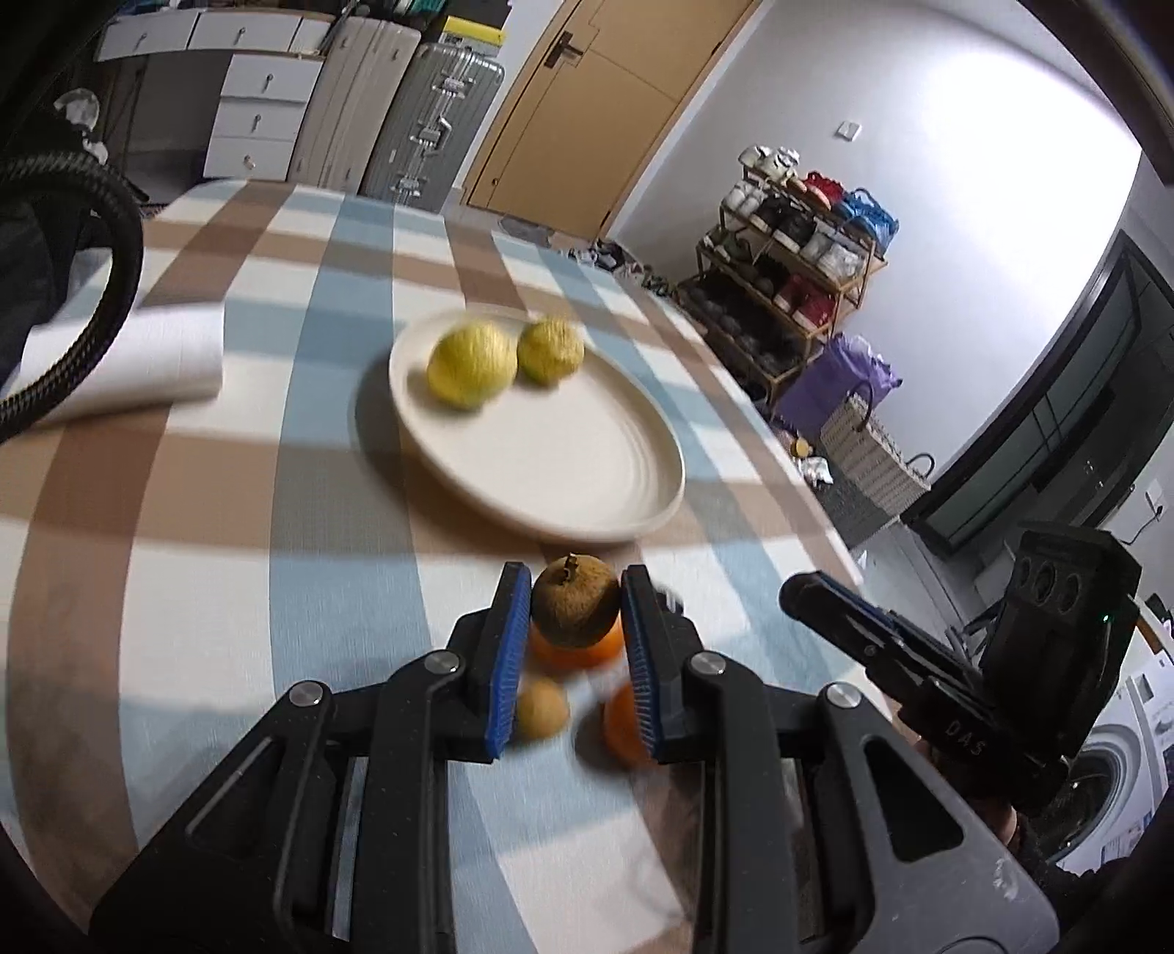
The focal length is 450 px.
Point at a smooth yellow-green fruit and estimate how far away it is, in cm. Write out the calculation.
Pixel: (475, 362)
Endpoints: (432, 391), (509, 338)
Size in the image = sqrt((509 - 432)^2 + (391 - 338)^2) = 93 px
Actual size ≈ 5.3 cm
Depth = focal length * actual size / size in the image = 450 * 5.3 / 93 = 25.6 cm
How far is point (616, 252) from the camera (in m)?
2.257
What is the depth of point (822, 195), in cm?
123.8
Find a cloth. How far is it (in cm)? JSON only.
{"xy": [193, 561], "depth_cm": 12.9}
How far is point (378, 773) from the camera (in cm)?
5.1
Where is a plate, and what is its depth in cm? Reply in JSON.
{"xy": [580, 461], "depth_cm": 28.9}
